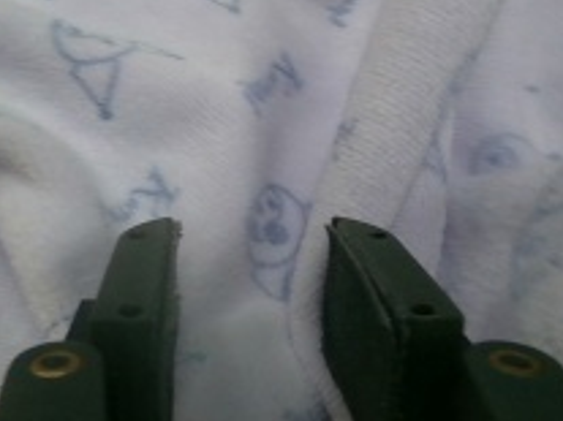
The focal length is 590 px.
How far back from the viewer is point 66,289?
0.292 ft

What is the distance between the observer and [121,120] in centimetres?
10.9

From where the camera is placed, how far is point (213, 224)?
100 mm

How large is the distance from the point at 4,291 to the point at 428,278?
0.064 meters

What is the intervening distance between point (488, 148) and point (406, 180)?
0.128ft

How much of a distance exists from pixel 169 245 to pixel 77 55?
0.156 ft

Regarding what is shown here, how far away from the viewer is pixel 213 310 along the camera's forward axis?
9.7 centimetres

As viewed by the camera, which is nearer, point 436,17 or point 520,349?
point 520,349

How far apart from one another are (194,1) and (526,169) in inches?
3.31

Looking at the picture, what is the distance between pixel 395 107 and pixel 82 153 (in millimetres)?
64

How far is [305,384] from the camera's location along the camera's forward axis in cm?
9.6

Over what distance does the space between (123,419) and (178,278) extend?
0.029m

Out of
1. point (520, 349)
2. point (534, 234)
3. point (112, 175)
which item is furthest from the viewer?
point (534, 234)

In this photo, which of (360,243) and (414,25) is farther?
(414,25)

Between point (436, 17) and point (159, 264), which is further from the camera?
point (436, 17)

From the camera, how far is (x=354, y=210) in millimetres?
114

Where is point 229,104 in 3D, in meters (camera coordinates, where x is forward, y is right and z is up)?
(0.117, -0.011, 0.021)

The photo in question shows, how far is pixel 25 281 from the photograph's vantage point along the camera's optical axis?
3.46 inches

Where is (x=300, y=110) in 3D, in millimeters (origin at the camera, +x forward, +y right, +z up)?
(134, 4, 22)

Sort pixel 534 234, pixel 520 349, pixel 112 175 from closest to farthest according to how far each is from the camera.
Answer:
pixel 520 349 → pixel 112 175 → pixel 534 234

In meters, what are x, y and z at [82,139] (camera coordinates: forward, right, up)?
(0.105, -0.036, 0.013)

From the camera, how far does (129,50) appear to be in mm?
118

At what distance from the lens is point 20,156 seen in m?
0.095
